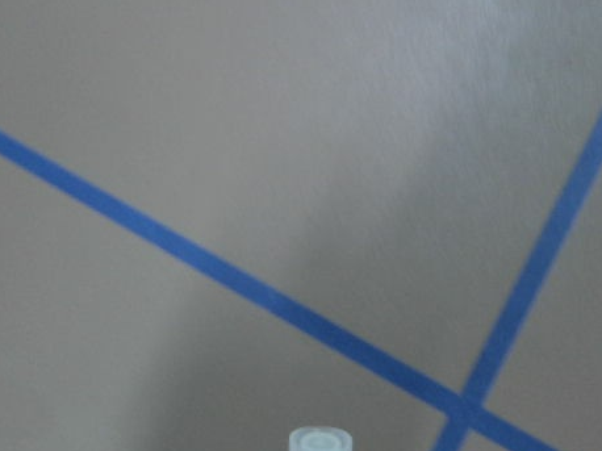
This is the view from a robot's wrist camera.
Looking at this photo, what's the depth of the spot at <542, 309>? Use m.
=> Approx. 0.271 m.
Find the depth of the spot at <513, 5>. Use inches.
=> Approx. 11.3 in.
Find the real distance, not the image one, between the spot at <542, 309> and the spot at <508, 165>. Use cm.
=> Approx. 6.6 cm.
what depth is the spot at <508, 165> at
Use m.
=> Approx. 0.279 m.
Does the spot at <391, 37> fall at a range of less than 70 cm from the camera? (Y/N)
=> Y.
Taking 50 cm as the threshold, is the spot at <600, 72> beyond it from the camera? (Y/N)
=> N.
